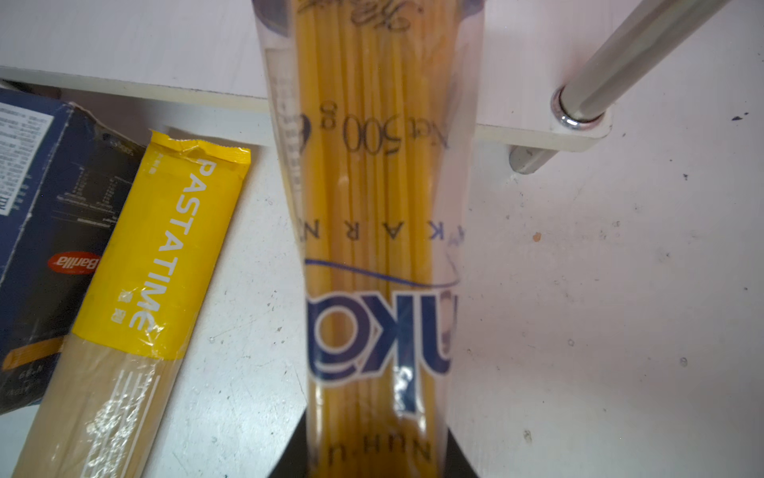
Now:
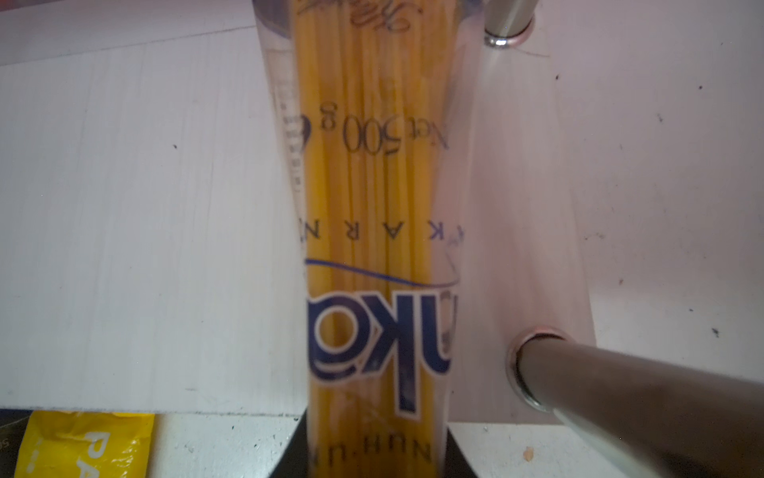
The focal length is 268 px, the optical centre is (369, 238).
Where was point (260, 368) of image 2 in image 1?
hidden
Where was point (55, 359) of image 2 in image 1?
[209, 64]
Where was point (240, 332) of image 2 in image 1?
hidden
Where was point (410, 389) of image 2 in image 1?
moved
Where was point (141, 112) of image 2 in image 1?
out of view
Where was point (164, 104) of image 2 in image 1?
out of view
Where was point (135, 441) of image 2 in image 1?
[233, 175]
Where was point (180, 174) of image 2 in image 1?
out of view
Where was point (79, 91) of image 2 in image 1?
out of view
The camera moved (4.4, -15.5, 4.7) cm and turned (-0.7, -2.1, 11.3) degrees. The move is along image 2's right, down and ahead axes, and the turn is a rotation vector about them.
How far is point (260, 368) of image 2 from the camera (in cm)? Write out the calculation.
Match in image 1: hidden, so can't triangulate
Depth: about 13.4 cm
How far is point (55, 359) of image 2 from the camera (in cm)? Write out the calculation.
Match in image 1: (209, 64)
Lens distortion: small, but non-square pixels can throw off triangulation
Depth: about 14.5 cm
